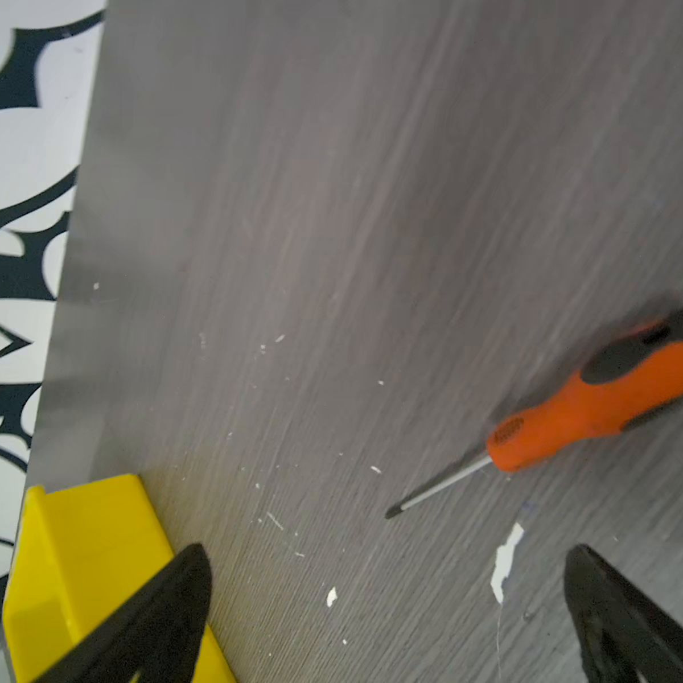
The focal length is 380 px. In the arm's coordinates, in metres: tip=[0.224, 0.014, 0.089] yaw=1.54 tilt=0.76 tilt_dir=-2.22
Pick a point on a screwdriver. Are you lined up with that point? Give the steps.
Screwdriver: pixel (603, 396)
Going straight down, the gripper lands at: (501, 467)
Error right in the image: about 0.036 m
Error up in the image: about 0.031 m
Image right, in the arm's axes = (cos(yaw), sin(yaw)) = (cos(1.54), sin(1.54)) = (0.031, 1.000)
Image up, in the arm's axes = (-sin(yaw), cos(yaw)) = (-1.000, 0.031)
Move = error right * image right + error up * image up = 0.036 * (0.031, 1.000) + 0.031 * (-1.000, 0.031) = (-0.030, 0.037) m
Target = tip + move = (0.224, 0.014) + (-0.030, 0.037) = (0.194, 0.051) m
Length of the move = sqrt((-0.030)^2 + 0.037^2) = 0.048 m
Lined up (within 0.02 m)? 0.048 >= 0.02, so no
